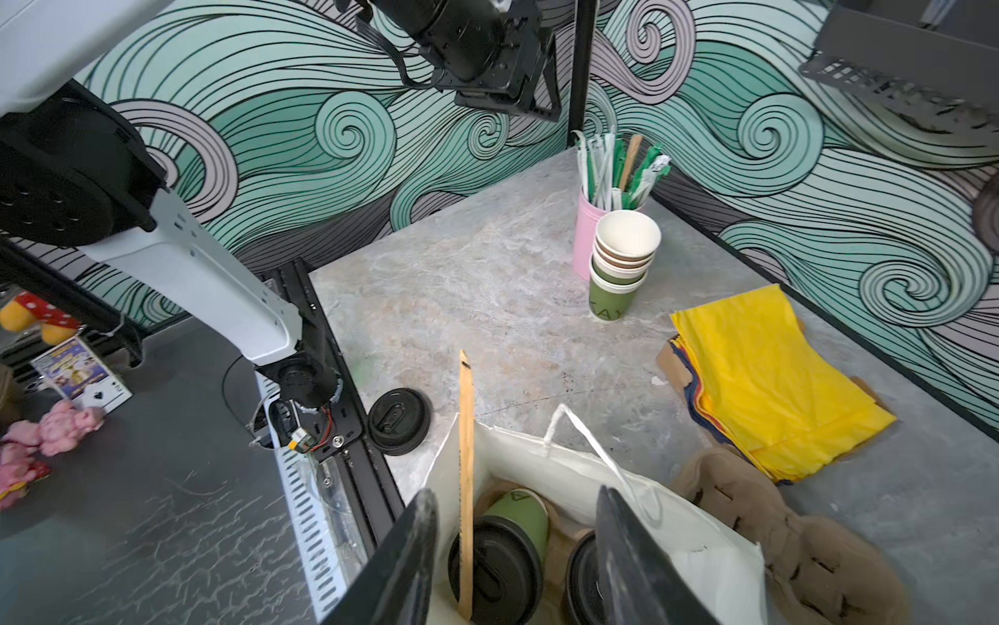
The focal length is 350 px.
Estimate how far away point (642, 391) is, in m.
0.55
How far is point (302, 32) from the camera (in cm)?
53.0
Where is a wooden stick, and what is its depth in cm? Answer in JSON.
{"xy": [636, 137], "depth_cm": 53.9}
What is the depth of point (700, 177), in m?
0.72
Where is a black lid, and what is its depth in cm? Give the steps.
Location: (397, 415)
Opposite edges: (381, 396), (415, 447)
Size in the image = sqrt((415 - 381)**2 + (447 - 396)**2) = 61 px
True size ~ 8.7 cm
Depth = focal length * true size / size in the image = 350 * 8.7 / 61 = 49.9 cm
